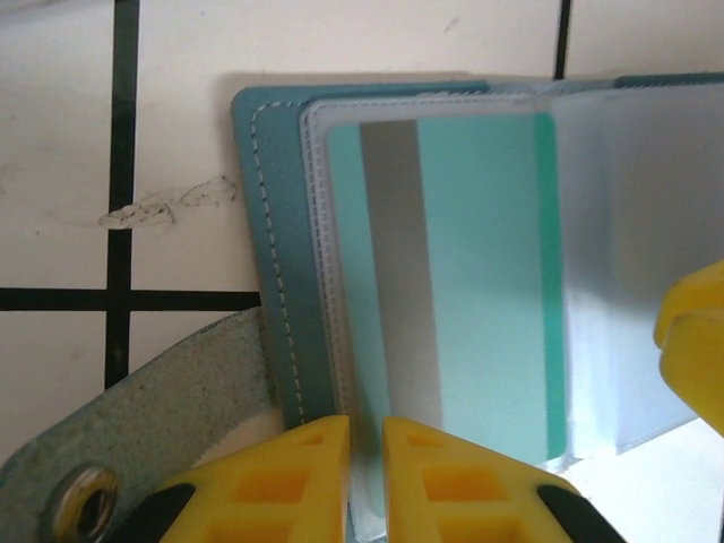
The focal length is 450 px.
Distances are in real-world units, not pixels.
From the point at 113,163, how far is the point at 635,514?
17.7cm

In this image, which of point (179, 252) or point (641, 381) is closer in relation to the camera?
point (179, 252)

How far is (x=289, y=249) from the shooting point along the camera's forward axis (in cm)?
8.6

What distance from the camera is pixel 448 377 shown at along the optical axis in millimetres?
100

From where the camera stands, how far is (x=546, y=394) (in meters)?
0.111

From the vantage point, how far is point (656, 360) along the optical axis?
125 millimetres

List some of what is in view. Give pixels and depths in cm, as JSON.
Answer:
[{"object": "teal card", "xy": [487, 283], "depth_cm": 10.0}]

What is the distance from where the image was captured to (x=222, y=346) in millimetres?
87

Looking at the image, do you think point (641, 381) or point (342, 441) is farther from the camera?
point (641, 381)

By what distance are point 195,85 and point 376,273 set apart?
0.161 ft

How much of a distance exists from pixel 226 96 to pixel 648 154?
4.15 inches

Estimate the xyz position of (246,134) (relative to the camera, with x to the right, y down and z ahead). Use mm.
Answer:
(-21, -26, 83)

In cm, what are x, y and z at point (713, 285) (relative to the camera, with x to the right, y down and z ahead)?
(7.3, 0.2, 9.1)

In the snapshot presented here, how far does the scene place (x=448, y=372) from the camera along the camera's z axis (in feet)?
0.326

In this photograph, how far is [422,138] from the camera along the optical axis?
3.58 inches

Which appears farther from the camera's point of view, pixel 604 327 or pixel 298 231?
pixel 604 327

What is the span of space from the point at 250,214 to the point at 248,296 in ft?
0.055

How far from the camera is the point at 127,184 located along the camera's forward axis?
8.0cm
